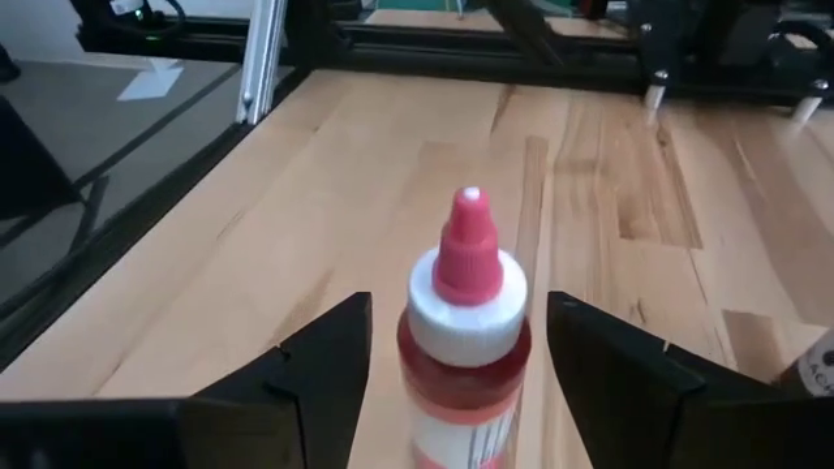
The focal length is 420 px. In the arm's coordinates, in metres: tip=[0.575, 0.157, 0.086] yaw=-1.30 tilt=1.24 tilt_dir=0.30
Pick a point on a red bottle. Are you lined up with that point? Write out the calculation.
Red bottle: at (464, 326)
Where the gripper would land if lowered vertically: (463, 444)
Gap right in the picture ≈ 0.000 m
Gap up in the picture ≈ -0.016 m (as if seen from straight overhead; perspective puts the point's pixel above the landing spot)
Picture right, in the arm's axes = (cos(yaw), sin(yaw)) = (cos(-1.30), sin(-1.30)) = (0.267, -0.964)
Picture up, in the arm's axes = (-sin(yaw), cos(yaw)) = (0.964, 0.267)
Move = gap right × picture right + gap up × picture up = 0.000 × (0.267, -0.964) + (-0.016) × (0.964, 0.267) = (-0.015, -0.004) m
Goal = tip + move = (0.575, 0.157) + (-0.015, -0.004) = (0.560, 0.153) m
Length of the move = √((-0.015)² + (-0.004)²) = 0.016 m
Lined up (within 0.02 m)? 0.016 < 0.02, so yes
